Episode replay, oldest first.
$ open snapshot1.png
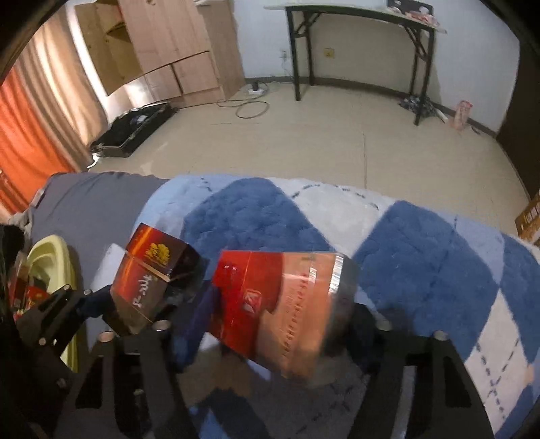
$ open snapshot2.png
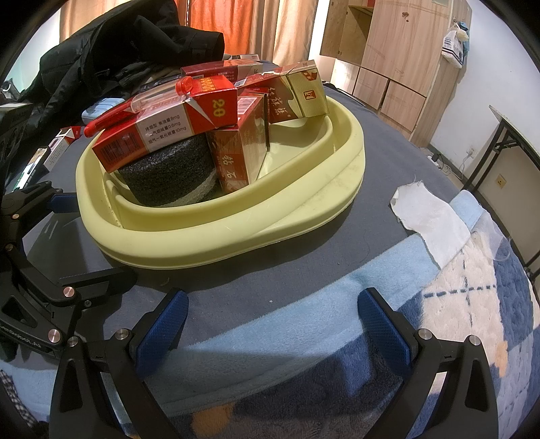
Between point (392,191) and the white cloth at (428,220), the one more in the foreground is the white cloth at (428,220).
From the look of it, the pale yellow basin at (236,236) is 9.4 cm from the camera.
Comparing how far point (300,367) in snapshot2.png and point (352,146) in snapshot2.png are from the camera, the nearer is point (300,367) in snapshot2.png.
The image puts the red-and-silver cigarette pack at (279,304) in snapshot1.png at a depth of 8.8 cm.
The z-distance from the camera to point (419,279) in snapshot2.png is 12.9 cm.
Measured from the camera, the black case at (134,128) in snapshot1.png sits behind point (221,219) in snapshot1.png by 100.3 cm.
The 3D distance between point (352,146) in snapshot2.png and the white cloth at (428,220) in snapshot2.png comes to 11.6 cm.
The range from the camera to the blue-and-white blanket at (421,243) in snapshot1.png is 15.2 cm.
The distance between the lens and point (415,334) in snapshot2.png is 7.1 cm.
